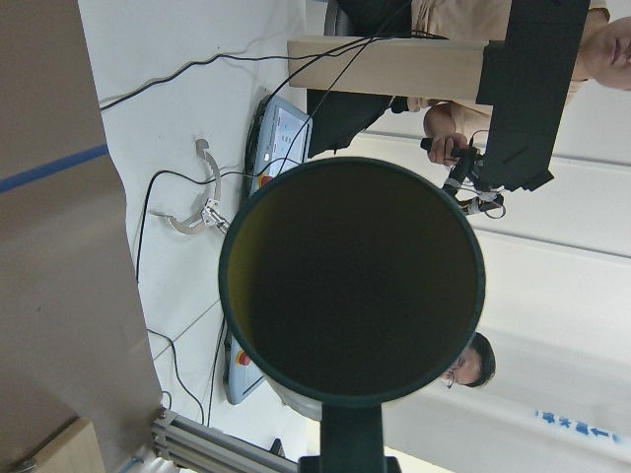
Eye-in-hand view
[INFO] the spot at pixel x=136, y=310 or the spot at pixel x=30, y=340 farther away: spot at pixel x=136, y=310
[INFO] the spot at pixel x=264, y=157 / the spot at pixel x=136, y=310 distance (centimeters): 45
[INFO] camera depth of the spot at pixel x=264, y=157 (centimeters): 90
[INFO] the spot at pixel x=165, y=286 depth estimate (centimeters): 75
